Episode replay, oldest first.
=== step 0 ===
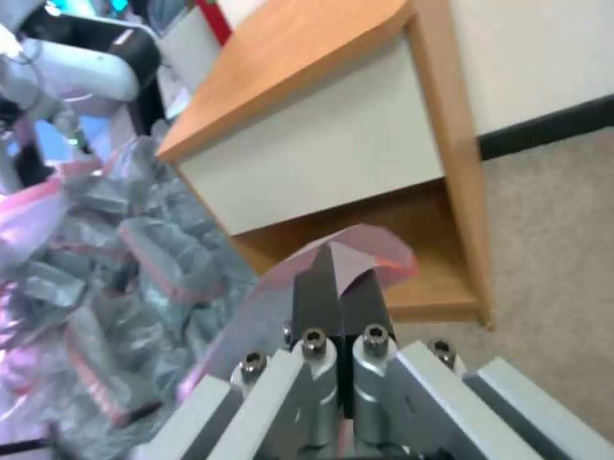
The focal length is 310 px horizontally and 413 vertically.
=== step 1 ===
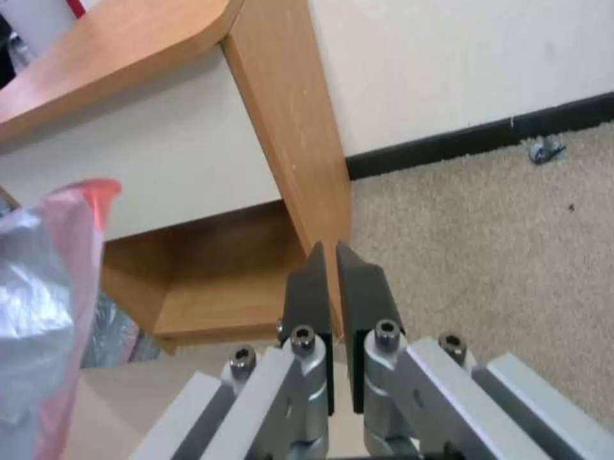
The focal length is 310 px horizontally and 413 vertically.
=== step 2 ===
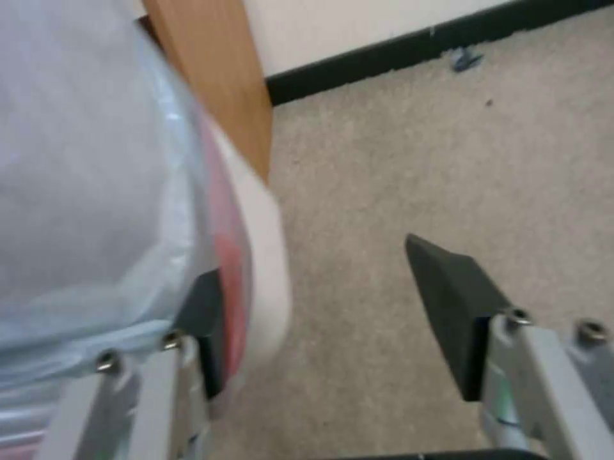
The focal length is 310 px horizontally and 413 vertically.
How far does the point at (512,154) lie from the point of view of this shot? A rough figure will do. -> About 47cm.
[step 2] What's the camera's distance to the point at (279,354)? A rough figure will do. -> It's about 40cm away.
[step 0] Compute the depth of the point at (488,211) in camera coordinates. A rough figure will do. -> The depth is 64cm.
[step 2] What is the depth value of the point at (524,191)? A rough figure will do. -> Maybe 43cm.
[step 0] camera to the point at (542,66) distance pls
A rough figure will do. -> It's about 58cm away.
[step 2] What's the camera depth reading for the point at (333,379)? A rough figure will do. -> Around 36cm.
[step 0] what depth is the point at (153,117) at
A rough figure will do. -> It's roughly 148cm from the lens.
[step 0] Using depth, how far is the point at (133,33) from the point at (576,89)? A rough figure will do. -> Estimated: 146cm.
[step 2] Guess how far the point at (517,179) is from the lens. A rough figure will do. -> The camera is 44cm from the point at (517,179).
